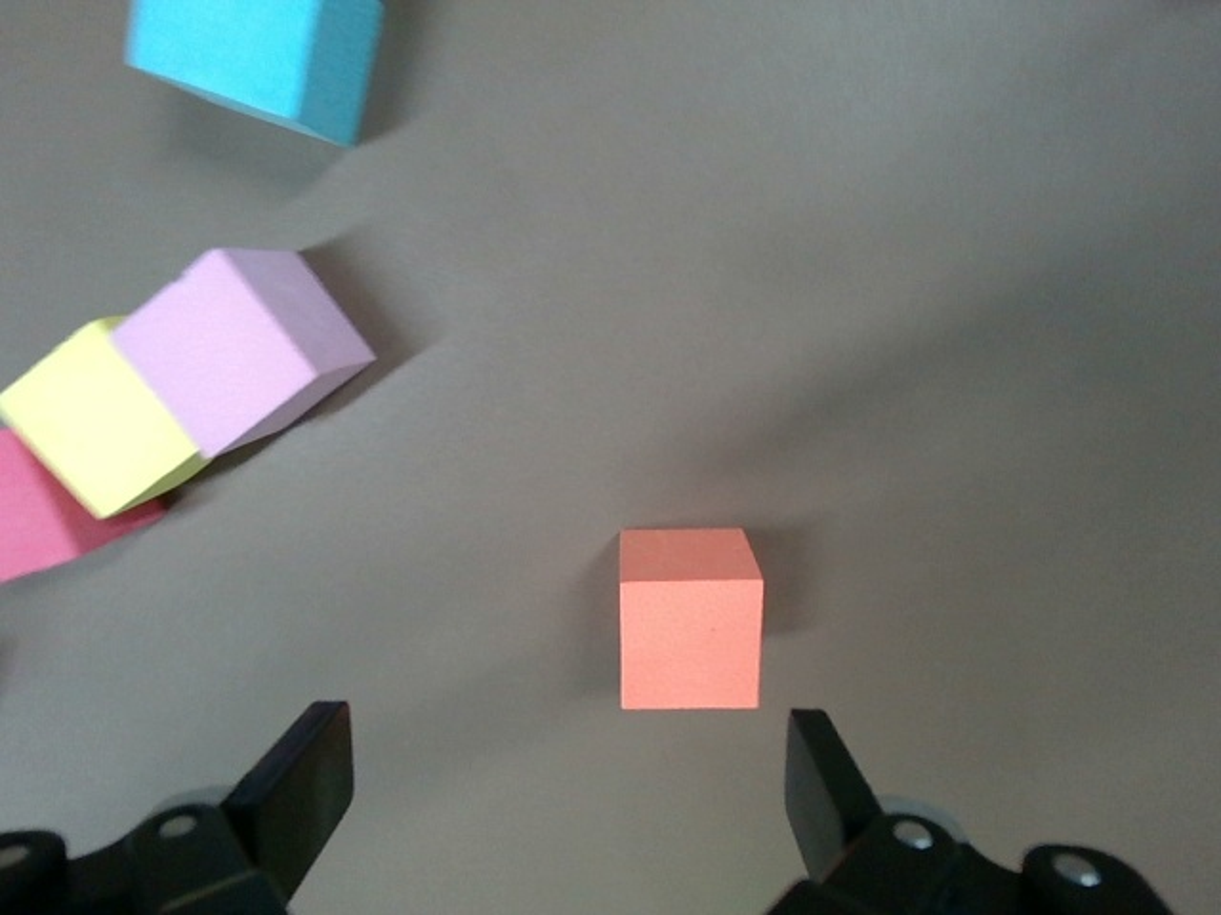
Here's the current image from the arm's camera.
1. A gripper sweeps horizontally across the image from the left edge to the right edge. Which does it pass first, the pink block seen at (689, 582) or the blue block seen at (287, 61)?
the blue block
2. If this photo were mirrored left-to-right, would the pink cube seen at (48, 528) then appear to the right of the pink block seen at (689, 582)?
yes
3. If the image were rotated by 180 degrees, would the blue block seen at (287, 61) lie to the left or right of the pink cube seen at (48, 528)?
left
